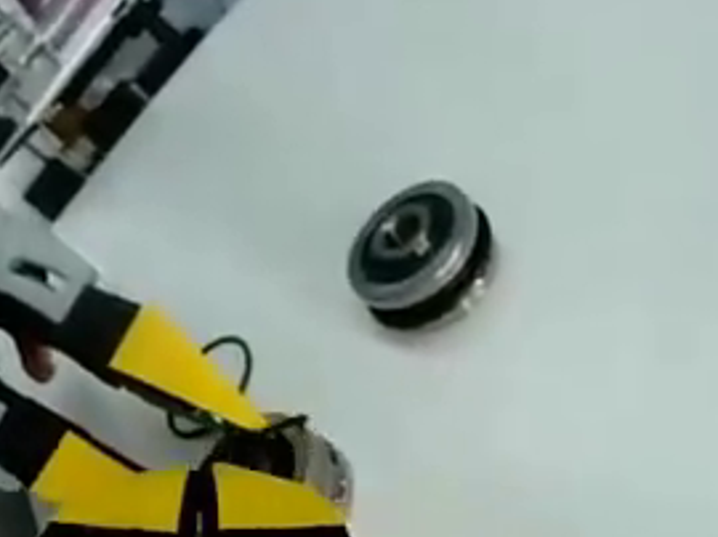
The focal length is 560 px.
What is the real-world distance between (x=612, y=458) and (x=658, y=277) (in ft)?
0.138

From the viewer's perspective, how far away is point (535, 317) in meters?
0.138

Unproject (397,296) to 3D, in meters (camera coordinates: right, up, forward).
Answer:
(0.010, -0.007, 0.150)

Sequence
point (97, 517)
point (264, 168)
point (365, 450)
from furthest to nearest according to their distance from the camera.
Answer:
point (264, 168) > point (365, 450) > point (97, 517)

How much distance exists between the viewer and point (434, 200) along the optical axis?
15.9 centimetres

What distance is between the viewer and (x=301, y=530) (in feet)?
0.271

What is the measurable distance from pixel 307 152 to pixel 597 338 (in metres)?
0.185

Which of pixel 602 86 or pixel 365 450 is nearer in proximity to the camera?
pixel 365 450

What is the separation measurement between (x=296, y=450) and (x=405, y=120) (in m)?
0.149

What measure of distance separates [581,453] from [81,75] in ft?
2.429

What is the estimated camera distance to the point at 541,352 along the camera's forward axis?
131mm

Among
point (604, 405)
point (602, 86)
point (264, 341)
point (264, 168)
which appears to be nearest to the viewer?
point (604, 405)

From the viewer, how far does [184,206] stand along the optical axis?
13.22 inches

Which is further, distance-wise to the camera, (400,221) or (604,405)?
(400,221)

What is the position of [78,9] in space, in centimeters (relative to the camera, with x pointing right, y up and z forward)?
(-41.5, 39.8, 71.3)

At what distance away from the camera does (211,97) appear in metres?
0.461

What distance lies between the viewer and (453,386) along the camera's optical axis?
141 mm

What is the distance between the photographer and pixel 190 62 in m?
0.630

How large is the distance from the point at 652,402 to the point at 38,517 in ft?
0.809

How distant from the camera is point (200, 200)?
12.70 inches

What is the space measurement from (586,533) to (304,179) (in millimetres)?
199

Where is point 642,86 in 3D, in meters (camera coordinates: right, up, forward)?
(0.092, 0.051, 0.153)

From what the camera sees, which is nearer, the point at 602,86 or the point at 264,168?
the point at 602,86
